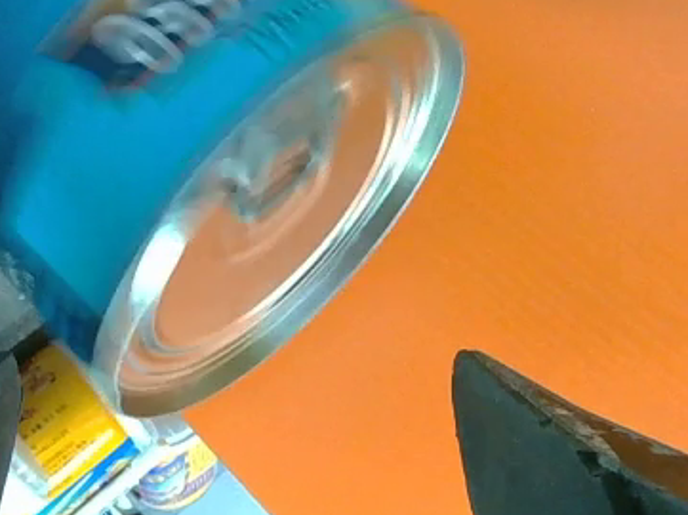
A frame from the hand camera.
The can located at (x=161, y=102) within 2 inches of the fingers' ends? no
